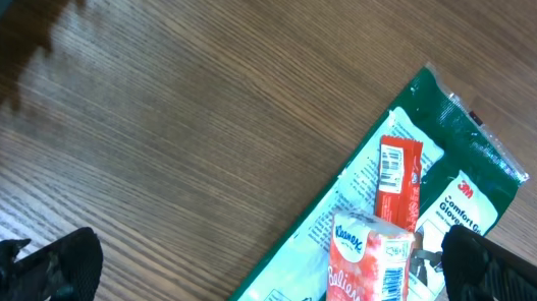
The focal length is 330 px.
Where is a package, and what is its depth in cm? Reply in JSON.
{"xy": [371, 244], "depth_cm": 18.8}
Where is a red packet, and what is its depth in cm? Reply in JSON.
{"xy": [400, 149], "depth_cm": 23.2}
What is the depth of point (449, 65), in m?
0.263
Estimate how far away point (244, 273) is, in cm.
23.3
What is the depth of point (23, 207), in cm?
20.4
